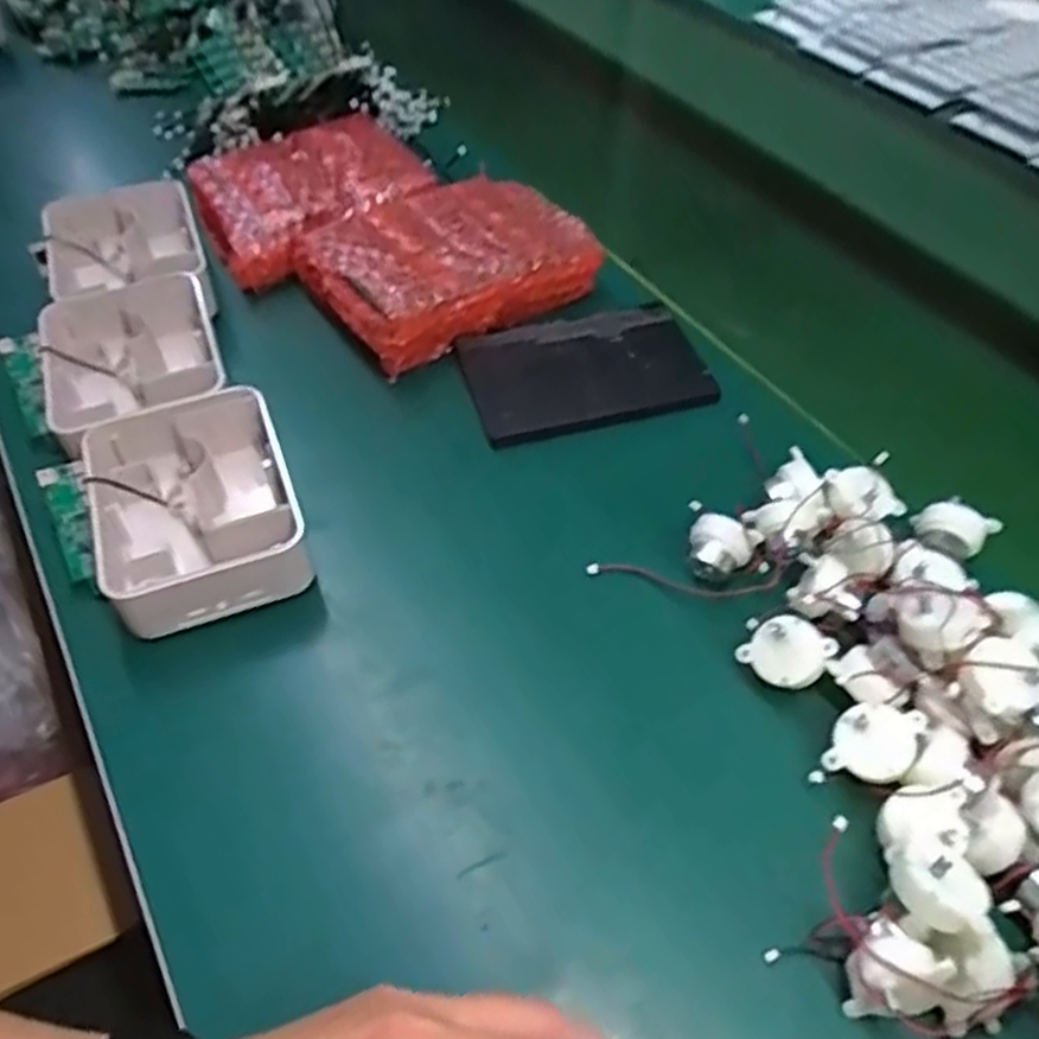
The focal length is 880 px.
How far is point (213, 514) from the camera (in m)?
0.45
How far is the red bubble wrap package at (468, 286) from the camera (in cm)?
62.4
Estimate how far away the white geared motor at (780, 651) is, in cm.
41.9
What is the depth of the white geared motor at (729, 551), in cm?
46.3
